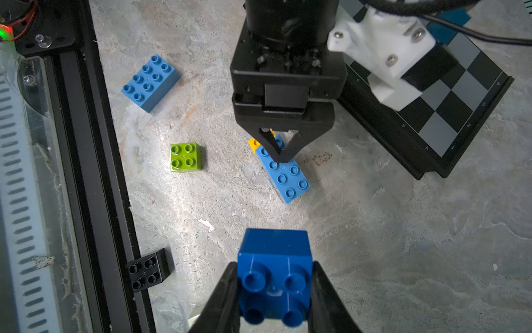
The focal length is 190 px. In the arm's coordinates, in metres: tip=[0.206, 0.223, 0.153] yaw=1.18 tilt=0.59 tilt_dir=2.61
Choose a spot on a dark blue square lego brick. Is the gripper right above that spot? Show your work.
Dark blue square lego brick: at (275, 260)
Where the gripper would land: (272, 271)
Error right in the picture ~ -0.001 m
Error up in the picture ~ 0.011 m
Picture right, in the arm's axes = (cos(yaw), sin(yaw)) = (cos(1.18), sin(1.18)) = (0.381, 0.925)
Picture up, in the arm's axes = (-sin(yaw), cos(yaw)) = (-0.925, 0.381)
Move = error right * picture right + error up * picture up = -0.001 * (0.381, 0.925) + 0.011 * (-0.925, 0.381) = (-0.011, 0.003) m
Goal = tip + move = (0.206, 0.223) + (-0.011, 0.003) = (0.195, 0.226) m
Distance to move = sqrt((-0.011)**2 + 0.003**2) = 0.011 m
Lined up (within 0.02 m)? 0.011 < 0.02, so yes
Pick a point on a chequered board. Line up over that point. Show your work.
Chequered board: at (449, 115)
Where the gripper would land: (272, 271)
Error right in the picture ~ 0.243 m
Error up in the picture ~ 0.130 m
Picture right, in the arm's axes = (cos(yaw), sin(yaw)) = (cos(1.18), sin(1.18)) = (0.381, 0.925)
Picture up, in the arm's axes = (-sin(yaw), cos(yaw)) = (-0.925, 0.381)
Move = error right * picture right + error up * picture up = 0.243 * (0.381, 0.925) + 0.130 * (-0.925, 0.381) = (-0.028, 0.274) m
Goal = tip + move = (0.206, 0.223) + (-0.028, 0.274) = (0.178, 0.497) m
Distance to move = sqrt((-0.028)**2 + 0.274**2) = 0.275 m
Lined up to begin with (within 0.02 m)? 0.275 >= 0.02, so no
